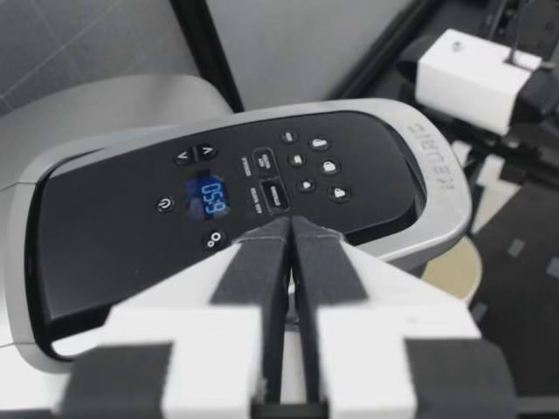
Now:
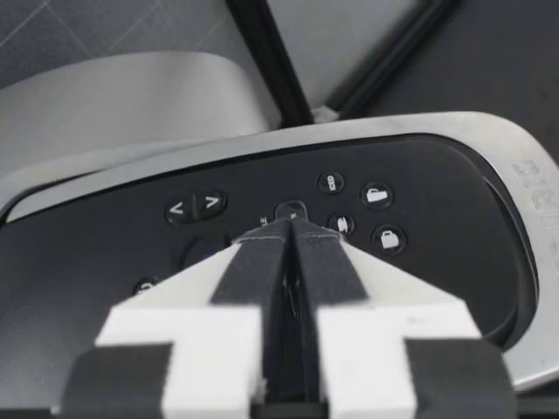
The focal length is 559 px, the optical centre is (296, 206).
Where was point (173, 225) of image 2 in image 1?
[180, 166]
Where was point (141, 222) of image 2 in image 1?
[157, 166]
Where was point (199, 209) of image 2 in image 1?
[199, 155]
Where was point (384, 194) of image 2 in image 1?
[324, 141]
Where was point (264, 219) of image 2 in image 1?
[244, 159]
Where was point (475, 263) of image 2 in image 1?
[385, 178]
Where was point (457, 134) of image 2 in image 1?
[370, 111]
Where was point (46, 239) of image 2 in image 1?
[84, 183]
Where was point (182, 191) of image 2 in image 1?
[185, 146]
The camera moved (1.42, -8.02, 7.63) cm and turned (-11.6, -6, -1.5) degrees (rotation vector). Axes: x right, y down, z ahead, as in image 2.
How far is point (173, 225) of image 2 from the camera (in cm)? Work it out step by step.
Same point in image 1: (180, 166)
Lens distortion: small
Corrected for the turn = (180, 166) rotated by (11.6, 6, 1.5) degrees = (240, 48)
Parallax in y = 48 - 225 = -177 px
Pixels from centre = 48 - 206 = -158 px
Depth = (focal length * move down - pixels from centre * move ahead) / parallax = (559 * (-8.02) - (-158) * 7.63) / (-177) = (-4483.18 - (-1205.54)) / (-177) = -3277.64 / (-177) = 18.5 cm
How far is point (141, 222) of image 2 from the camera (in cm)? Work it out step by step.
Same point in image 1: (157, 166)
Lens distortion: small
Corrected for the turn = (157, 166) rotated by (11.6, 6, 1.5) degrees = (217, 48)
Parallax in y = 48 - 222 = -174 px
Pixels from centre = 48 - 206 = -158 px
Depth = (focal length * move down - pixels from centre * move ahead) / parallax = (559 * (-8.02) - (-158) * 7.63) / (-174) = (-4483.18 - (-1205.54)) / (-174) = -3277.64 / (-174) = 18.8 cm
